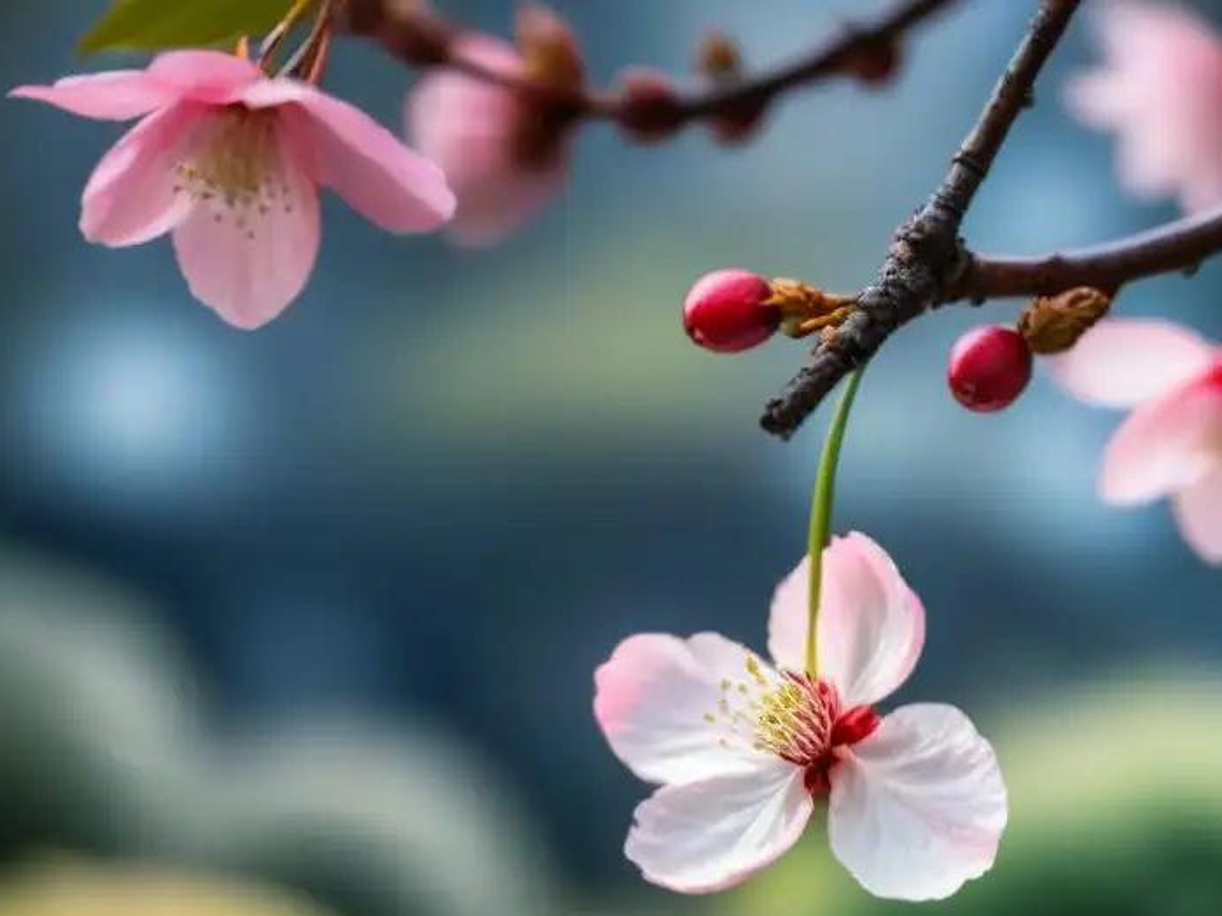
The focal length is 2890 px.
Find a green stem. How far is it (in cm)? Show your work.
Position in the image: (824, 511)
Edge pixels: (810, 679), (860, 364)
Apparent size = √((860 − 810)² + (679 − 364)²) = 319 px
True size ≈ 2.5 cm
Depth = focal length × true size / apparent size = 2890 × 2.5 / 319 = 22.6 cm
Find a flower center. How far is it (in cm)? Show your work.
Position in the image: (791, 721)
Edge pixels: (722, 698), (862, 740)
Apparent size = √((862 − 722)² + (740 − 698)²) = 146 px
True size ≈ 1.1 cm
Depth = focal length × true size / apparent size = 2890 × 1.1 / 146 = 21.8 cm
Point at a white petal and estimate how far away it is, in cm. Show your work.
Position in the image: (918, 804)
Edge pixels: (887, 899), (950, 707)
Apparent size = √((950 − 887)² + (899 − 707)²) = 202 px
True size ≈ 1.5 cm
Depth = focal length × true size / apparent size = 2890 × 1.5 / 202 = 21.5 cm
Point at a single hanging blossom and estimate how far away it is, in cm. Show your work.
Position in the image: (238, 173)
Edge pixels: (11, 95), (448, 217)
Apparent size = √((448 − 11)² + (217 − 95)²) = 454 px
True size ≈ 3.9 cm
Depth = focal length × true size / apparent size = 2890 × 3.9 / 454 = 24.8 cm
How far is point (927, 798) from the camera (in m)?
0.218
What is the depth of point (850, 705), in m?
0.228
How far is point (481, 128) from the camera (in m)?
0.339
